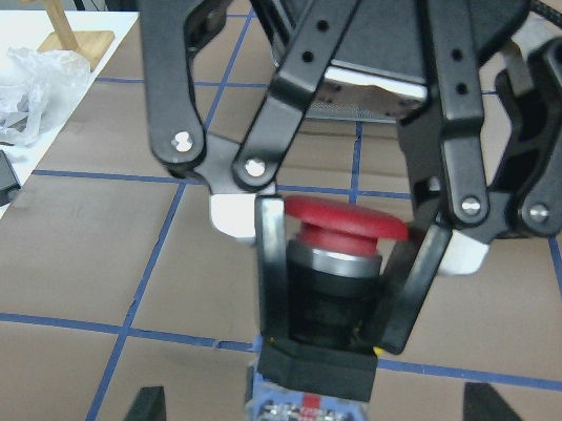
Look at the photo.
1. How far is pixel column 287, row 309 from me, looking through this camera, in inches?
Pixel column 287, row 309 has a depth from the camera of 5.7 inches.
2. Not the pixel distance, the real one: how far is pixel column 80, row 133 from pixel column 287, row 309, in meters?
Going straight from pixel column 80, row 133 to pixel column 287, row 309 covers 0.727 meters.
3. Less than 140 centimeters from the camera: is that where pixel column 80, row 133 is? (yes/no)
yes
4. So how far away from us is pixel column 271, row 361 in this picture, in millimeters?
In camera coordinates, pixel column 271, row 361 has a depth of 147 millimeters.
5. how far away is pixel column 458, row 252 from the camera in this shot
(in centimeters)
The camera sees pixel column 458, row 252 at a depth of 15.0 centimeters.
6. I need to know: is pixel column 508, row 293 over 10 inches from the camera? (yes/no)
yes
